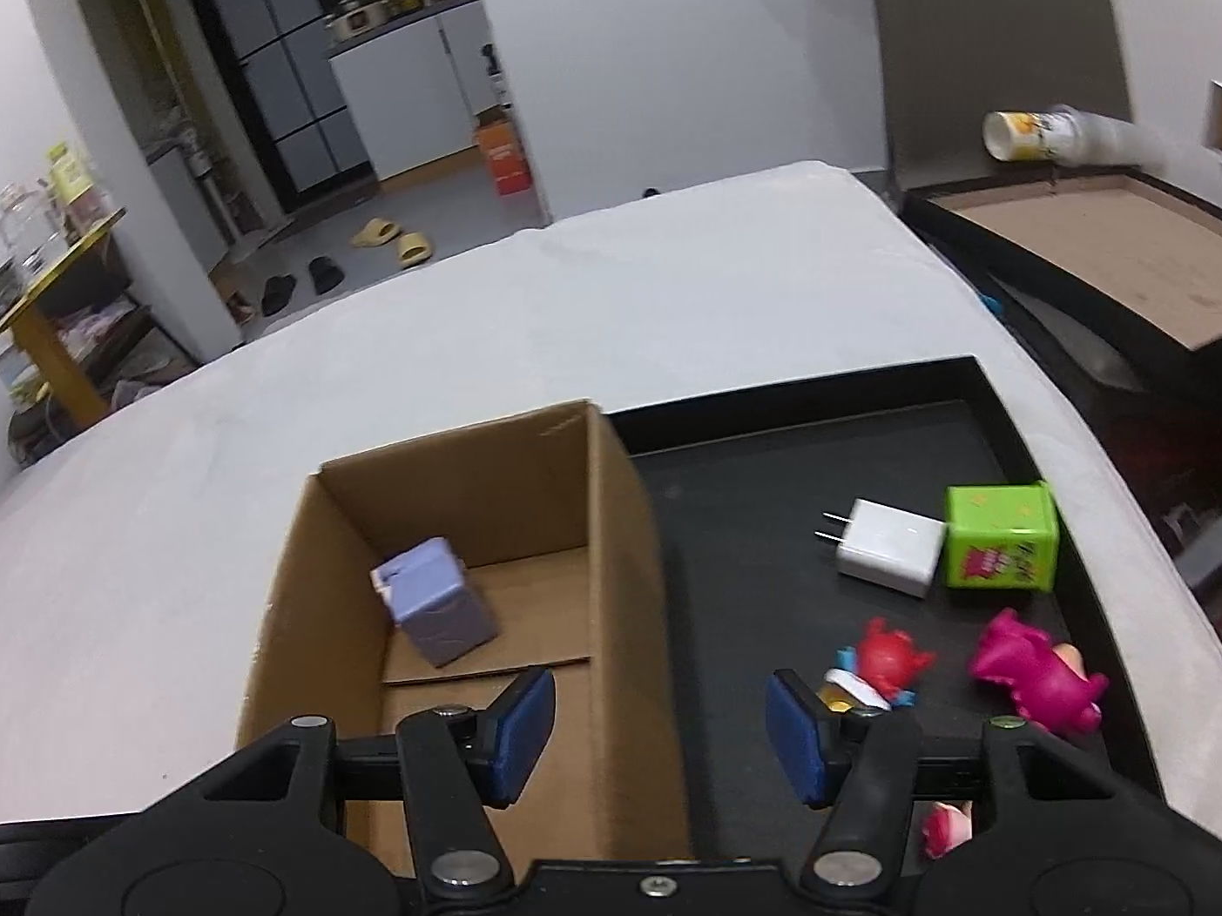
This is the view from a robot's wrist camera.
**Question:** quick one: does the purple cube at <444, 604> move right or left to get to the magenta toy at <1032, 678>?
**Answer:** right

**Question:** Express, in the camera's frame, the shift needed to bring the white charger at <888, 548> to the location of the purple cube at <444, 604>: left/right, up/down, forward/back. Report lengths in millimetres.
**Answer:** 208 mm left; 26 mm down; 4 mm back

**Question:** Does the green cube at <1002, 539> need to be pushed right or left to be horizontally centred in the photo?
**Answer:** left

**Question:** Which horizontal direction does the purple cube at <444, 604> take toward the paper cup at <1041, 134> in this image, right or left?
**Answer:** right

